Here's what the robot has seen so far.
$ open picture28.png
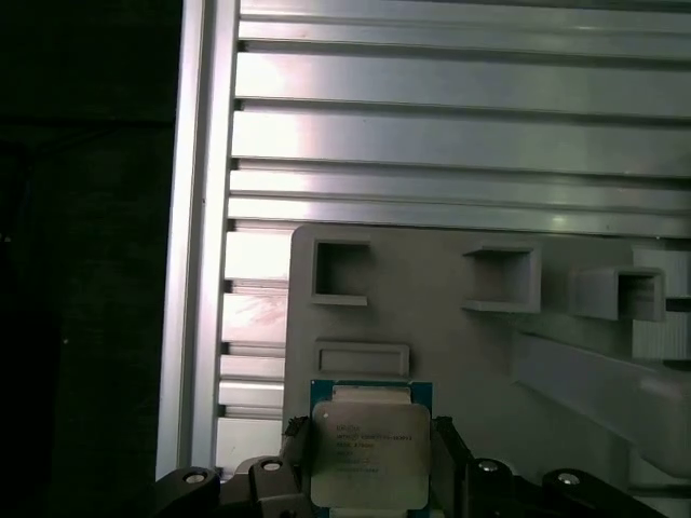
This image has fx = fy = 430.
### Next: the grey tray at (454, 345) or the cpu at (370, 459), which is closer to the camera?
cpu

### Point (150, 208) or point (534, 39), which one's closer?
point (534, 39)

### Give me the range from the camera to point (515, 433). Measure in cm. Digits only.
26.5

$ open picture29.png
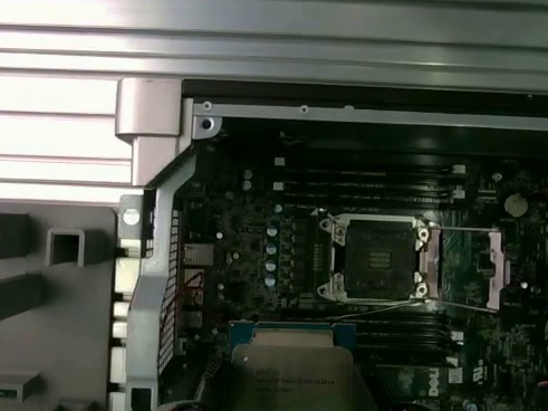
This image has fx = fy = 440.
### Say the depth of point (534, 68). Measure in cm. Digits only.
40.4

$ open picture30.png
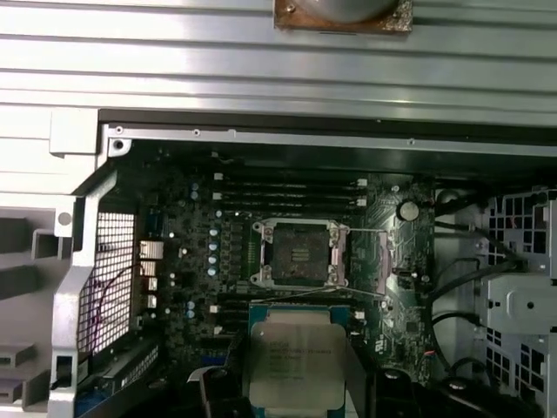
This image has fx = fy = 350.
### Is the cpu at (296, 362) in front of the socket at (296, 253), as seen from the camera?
yes

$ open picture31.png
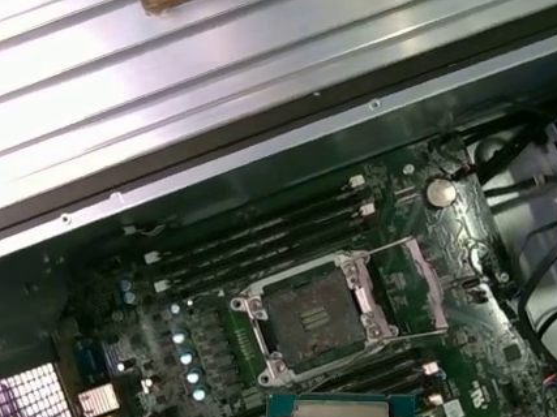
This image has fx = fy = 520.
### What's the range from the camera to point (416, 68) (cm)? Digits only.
21.9

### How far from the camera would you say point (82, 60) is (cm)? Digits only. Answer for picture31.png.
41.0

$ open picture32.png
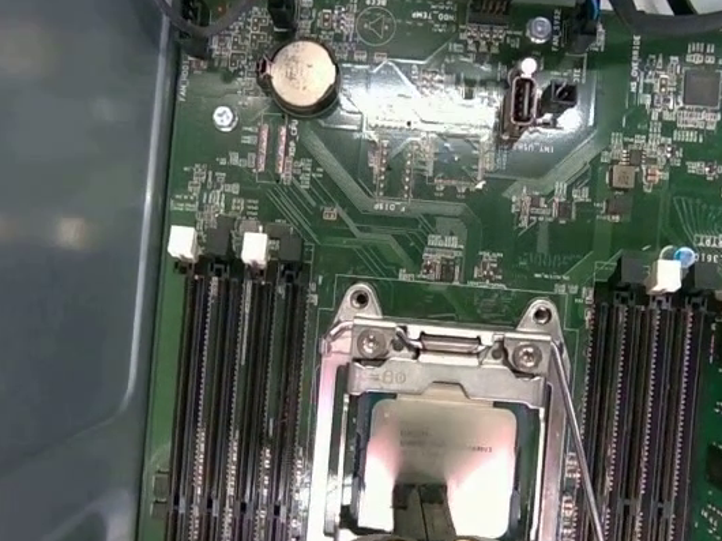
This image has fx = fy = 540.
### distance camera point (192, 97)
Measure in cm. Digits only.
17.2

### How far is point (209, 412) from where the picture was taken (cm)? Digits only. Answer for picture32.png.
16.7

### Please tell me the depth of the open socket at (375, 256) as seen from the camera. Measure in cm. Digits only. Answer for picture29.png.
37.4

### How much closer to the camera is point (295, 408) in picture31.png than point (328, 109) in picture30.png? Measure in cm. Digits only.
24.2

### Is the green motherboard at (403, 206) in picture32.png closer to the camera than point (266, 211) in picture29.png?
yes

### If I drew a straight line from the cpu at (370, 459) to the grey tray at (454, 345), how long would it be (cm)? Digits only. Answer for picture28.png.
13.1

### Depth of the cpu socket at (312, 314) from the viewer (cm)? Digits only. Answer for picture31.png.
35.4

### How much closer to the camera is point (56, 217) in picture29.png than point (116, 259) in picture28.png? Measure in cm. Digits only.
72.3

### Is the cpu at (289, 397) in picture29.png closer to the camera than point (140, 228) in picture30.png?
yes

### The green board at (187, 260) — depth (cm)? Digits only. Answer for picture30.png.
36.7

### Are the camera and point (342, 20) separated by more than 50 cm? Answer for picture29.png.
no

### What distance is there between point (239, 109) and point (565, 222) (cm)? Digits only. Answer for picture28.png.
22.7

